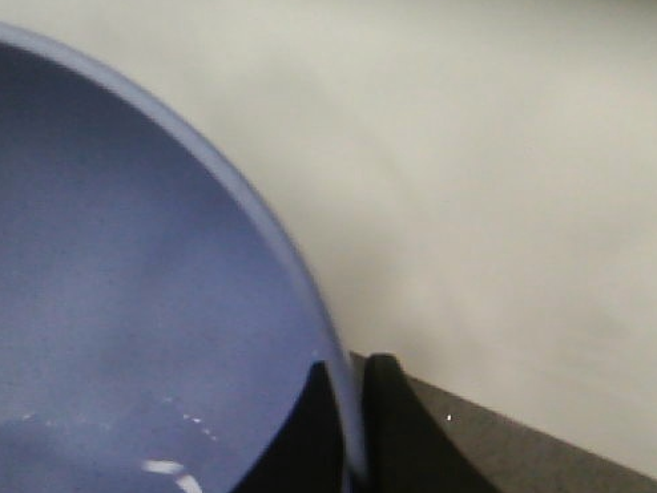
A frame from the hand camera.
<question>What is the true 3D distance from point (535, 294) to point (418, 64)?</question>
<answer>The Euclidean distance from point (535, 294) to point (418, 64) measures 0.151 meters.</answer>
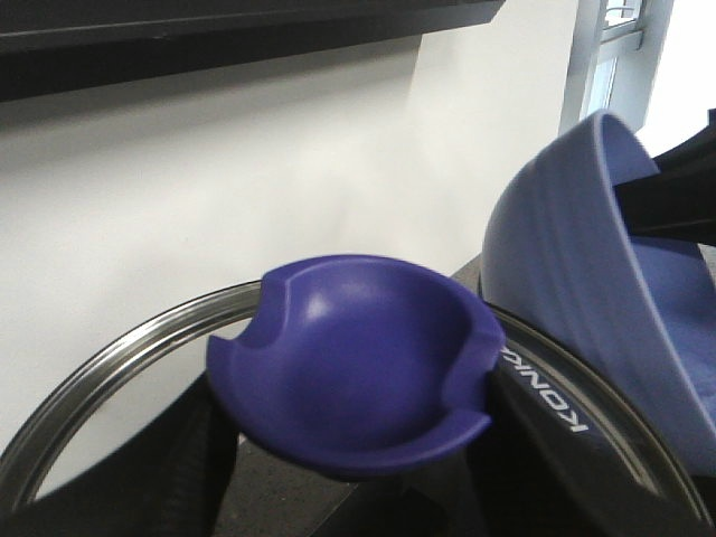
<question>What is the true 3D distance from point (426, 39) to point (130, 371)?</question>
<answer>The Euclidean distance from point (426, 39) to point (130, 371) measures 0.415 meters.</answer>
